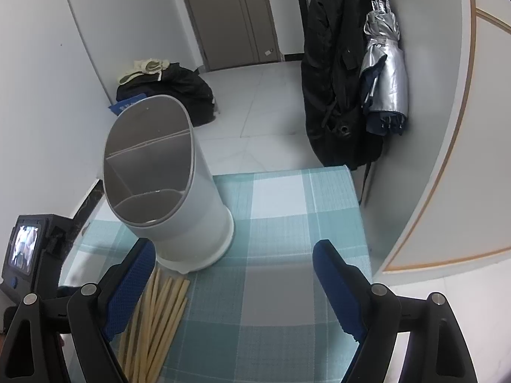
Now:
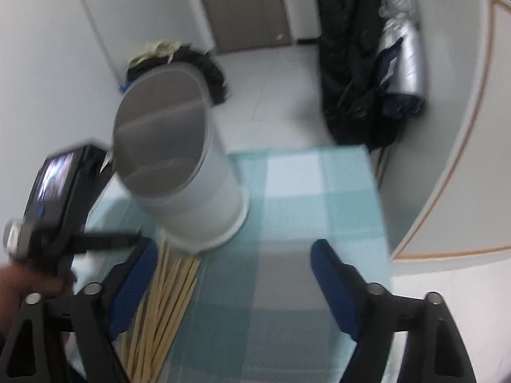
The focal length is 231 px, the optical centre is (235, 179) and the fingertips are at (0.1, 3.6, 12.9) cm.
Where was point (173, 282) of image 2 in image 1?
[165, 301]
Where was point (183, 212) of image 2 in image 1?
[172, 237]
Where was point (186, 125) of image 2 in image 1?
[173, 154]
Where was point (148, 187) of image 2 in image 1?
[137, 215]
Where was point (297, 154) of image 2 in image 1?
[282, 175]
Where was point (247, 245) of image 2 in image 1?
[234, 265]
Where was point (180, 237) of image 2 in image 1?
[170, 259]
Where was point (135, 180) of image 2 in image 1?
[124, 208]
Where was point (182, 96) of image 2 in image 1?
[170, 124]
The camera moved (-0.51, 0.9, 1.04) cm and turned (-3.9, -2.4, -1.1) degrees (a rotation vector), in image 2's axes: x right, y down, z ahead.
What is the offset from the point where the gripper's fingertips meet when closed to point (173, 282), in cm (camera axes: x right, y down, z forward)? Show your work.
Match in image 1: (165, 301)
Lens distortion: too large to triangulate
Estimated depth ≈ 23.7 cm
Right of the camera ≈ -7.0 cm
Down from the camera ≈ 11.7 cm
Offset = (right, down, depth) - fingertips = (-7.0, 11.7, 23.7) - (0.1, 3.6, 12.9) = (-7.1, 8.1, 10.8) cm
If I closed now, would that point be between the fingertips? no
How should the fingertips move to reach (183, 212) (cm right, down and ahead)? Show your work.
Match in image 1: (172, 237)
Lens distortion: small
Corrected for the turn = (172, 237) rotated by (3.9, 2.4, 1.1) degrees = (182, 219)
Parallax in y = 219 - 212 = 7 px, too small to triangulate
Estimated depth ≈ 20.4 cm
Right of the camera ≈ -4.8 cm
Down from the camera ≈ 3.1 cm
Offset = (right, down, depth) - fingertips = (-4.8, 3.1, 20.4) - (0.1, 3.6, 12.9) = (-4.9, -0.5, 7.5) cm
If I closed now, would that point be between the fingertips? no
